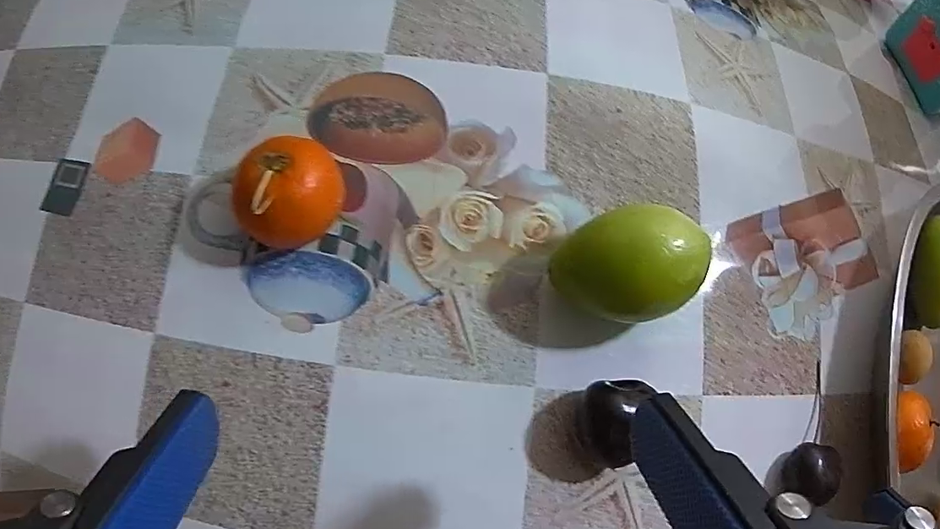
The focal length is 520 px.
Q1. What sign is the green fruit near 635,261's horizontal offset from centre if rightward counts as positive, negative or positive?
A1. positive

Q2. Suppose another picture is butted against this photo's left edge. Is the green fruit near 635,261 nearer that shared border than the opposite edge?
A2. no

